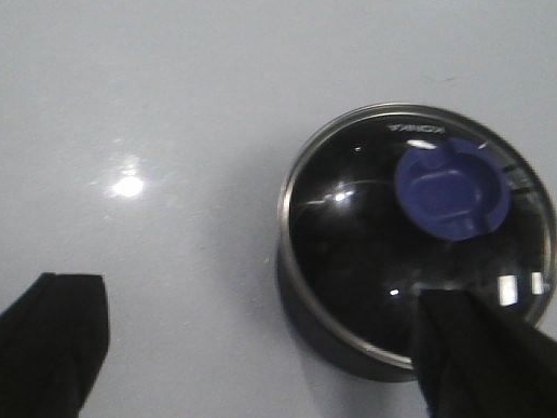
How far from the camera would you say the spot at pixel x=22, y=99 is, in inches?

17.1 inches

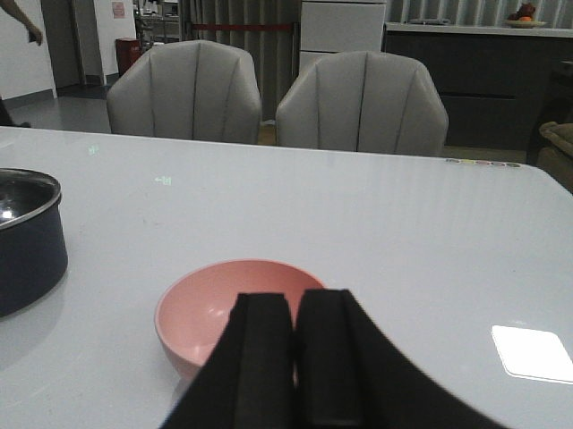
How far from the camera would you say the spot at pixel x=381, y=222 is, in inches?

23.8 inches

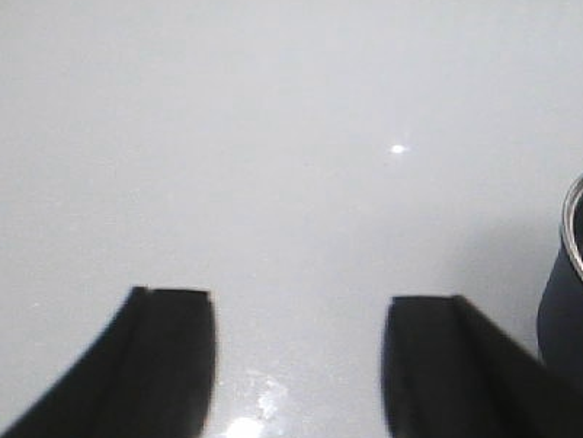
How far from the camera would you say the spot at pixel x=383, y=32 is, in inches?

28.6 inches

